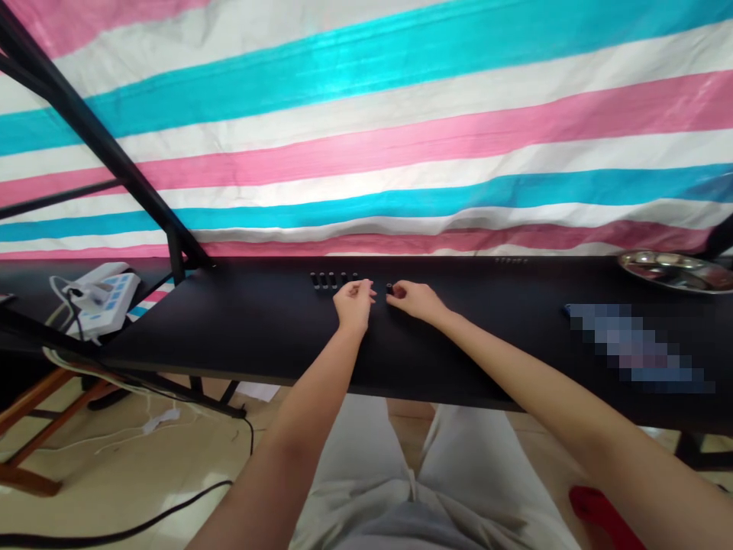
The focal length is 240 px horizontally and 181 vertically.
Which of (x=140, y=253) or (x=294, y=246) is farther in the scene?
(x=140, y=253)

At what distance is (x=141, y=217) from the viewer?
0.572m

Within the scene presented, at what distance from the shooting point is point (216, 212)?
0.534 metres

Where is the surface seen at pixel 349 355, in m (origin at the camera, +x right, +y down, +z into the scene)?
(-0.025, 0.149, 0.336)

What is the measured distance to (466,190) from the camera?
473 millimetres

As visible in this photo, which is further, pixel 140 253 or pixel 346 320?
pixel 140 253

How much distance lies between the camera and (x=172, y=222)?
1.808 feet

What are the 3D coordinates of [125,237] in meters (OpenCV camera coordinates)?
(-0.736, -0.152, 0.670)

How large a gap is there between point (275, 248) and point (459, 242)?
450mm

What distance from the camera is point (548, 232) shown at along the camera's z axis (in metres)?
0.538

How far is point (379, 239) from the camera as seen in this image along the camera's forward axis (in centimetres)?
57.5

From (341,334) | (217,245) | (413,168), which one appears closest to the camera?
(341,334)

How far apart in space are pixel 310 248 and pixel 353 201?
7.73 inches

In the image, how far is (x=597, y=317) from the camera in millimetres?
407

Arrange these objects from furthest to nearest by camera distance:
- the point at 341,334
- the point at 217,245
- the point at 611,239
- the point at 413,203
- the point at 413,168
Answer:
the point at 217,245 > the point at 611,239 > the point at 413,203 > the point at 413,168 > the point at 341,334

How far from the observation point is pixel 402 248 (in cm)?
59.7

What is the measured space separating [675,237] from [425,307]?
1.680 feet

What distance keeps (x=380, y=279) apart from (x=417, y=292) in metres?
0.349

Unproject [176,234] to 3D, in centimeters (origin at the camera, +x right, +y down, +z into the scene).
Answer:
(-48.1, -13.4, 56.8)

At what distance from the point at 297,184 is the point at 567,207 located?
0.493 m

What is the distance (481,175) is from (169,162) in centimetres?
58.1

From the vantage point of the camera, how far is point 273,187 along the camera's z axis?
1.462 ft
